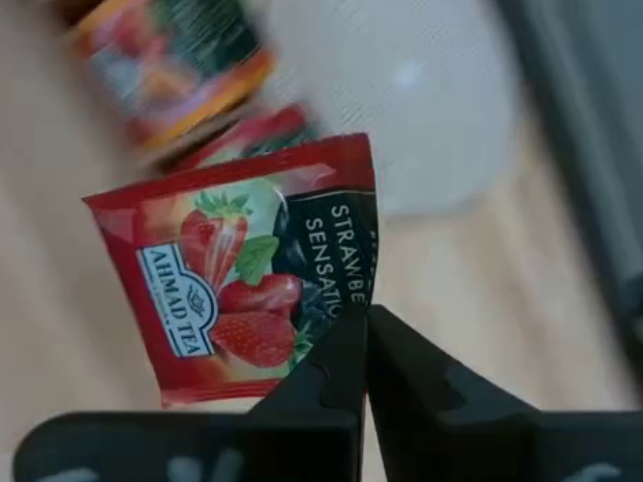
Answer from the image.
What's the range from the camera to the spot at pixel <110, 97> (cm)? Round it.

That's 20 cm.

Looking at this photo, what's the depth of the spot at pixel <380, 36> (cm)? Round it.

The spot at pixel <380, 36> sits about 29 cm away.

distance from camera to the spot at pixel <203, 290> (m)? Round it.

About 0.11 m from the camera.

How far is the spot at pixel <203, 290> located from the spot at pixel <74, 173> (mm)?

Estimated: 158 mm.

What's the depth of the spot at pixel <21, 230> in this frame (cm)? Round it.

Somewhere near 22 cm.

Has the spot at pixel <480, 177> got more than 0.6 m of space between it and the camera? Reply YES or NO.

NO

